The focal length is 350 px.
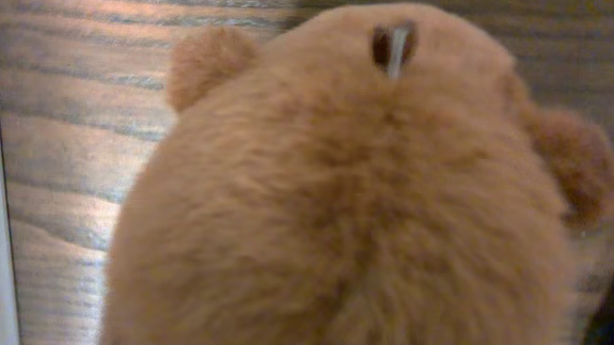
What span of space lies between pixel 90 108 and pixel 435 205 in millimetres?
107

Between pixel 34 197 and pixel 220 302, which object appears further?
pixel 34 197

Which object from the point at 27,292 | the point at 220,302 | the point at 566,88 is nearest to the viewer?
the point at 220,302

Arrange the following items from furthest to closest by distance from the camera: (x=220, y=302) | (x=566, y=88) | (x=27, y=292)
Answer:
(x=27, y=292), (x=566, y=88), (x=220, y=302)

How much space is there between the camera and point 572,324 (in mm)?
122

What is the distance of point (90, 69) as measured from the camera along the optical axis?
0.107m

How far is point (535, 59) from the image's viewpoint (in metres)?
0.100

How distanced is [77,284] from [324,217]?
0.378ft

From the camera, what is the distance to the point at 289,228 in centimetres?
6.5

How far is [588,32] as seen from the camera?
98mm

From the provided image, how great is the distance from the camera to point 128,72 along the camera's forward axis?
106 millimetres

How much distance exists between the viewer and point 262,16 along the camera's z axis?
10.1cm

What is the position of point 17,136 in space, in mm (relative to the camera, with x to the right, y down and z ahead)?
(-97, -12, 114)

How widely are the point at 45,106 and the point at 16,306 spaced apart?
8.1 centimetres

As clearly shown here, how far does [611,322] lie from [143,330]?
0.150 meters

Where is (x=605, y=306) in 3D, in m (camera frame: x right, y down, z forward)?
(0.103, 0.046, 0.119)

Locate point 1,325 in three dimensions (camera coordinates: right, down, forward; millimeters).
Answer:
(-118, 59, 129)

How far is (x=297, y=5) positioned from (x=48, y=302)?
0.142 m

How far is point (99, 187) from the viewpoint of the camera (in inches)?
4.60

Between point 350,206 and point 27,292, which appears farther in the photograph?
point 27,292

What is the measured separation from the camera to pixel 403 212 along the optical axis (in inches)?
2.59

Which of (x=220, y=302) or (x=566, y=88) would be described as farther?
(x=566, y=88)

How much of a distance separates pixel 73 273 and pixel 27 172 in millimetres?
40
